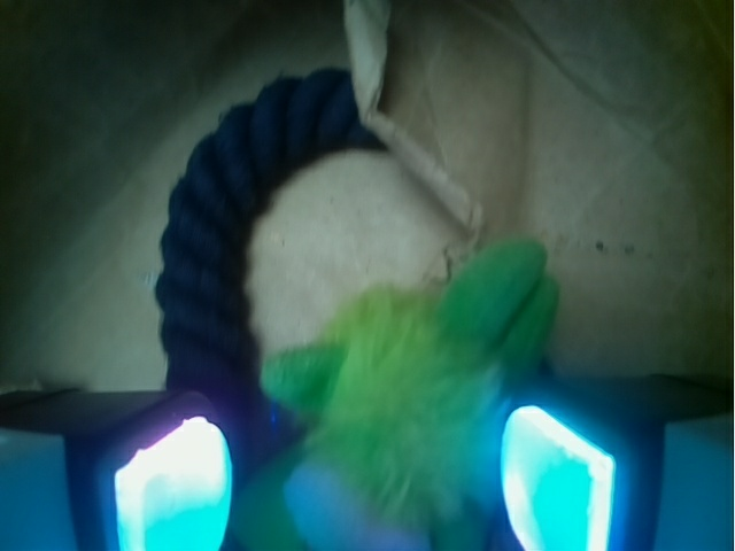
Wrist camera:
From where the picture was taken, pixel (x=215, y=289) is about 8.9 cm away.
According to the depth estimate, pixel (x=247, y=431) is 8.5 cm from the camera.
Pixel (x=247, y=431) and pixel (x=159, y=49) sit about 9.5 cm from each other.
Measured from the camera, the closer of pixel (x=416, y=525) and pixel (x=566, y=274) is pixel (x=416, y=525).
